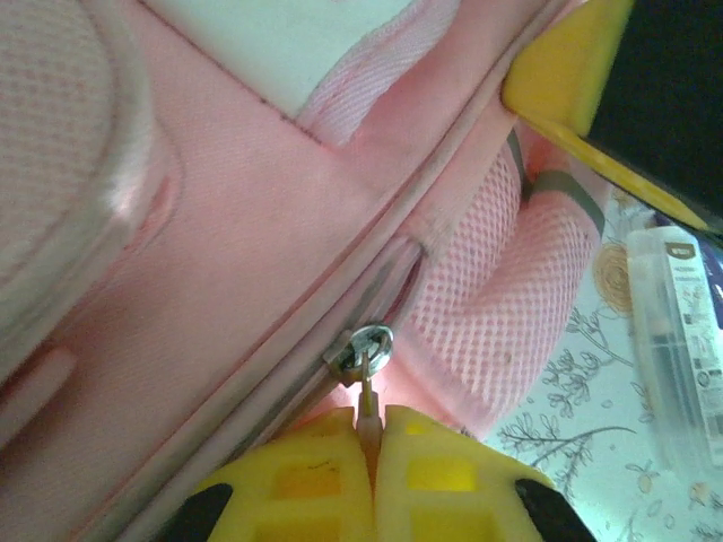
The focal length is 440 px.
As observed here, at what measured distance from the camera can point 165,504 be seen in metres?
0.06

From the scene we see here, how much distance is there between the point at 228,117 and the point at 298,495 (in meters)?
0.06

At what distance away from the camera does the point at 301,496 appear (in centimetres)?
6.6

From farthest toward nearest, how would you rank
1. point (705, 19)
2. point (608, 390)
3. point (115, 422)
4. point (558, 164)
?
point (608, 390)
point (558, 164)
point (705, 19)
point (115, 422)

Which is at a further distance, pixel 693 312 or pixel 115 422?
pixel 693 312

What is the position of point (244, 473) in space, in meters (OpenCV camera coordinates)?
(-0.019, 0.031, 0.067)

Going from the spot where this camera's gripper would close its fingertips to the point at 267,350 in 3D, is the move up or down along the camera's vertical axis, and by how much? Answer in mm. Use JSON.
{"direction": "up", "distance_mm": 21}

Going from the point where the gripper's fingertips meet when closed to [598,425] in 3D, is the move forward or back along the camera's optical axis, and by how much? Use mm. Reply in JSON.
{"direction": "forward", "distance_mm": 114}

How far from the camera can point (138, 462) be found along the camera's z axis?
0.208 ft

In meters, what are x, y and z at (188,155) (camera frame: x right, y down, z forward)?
(-0.029, -0.019, 0.072)

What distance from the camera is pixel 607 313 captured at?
226 mm

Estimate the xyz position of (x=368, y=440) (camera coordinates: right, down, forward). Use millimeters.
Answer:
(1, 30, 77)

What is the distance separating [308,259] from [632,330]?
218 millimetres

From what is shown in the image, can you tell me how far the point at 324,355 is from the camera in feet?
0.25

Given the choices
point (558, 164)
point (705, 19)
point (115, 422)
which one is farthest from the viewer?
point (558, 164)

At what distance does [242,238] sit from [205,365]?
0.02 meters

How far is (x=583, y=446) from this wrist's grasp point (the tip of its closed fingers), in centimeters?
15.4

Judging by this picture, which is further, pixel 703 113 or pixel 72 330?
pixel 703 113

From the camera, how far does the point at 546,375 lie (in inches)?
7.98

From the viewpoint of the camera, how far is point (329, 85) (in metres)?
0.08

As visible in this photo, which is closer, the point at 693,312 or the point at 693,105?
the point at 693,105

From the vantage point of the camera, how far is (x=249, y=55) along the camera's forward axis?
0.08 metres

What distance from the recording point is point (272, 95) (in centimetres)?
7.9

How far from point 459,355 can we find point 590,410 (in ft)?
0.47

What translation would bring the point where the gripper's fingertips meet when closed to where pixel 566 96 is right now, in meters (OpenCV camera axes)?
(0.044, -0.074, 0.005)

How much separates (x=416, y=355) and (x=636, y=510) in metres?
0.18
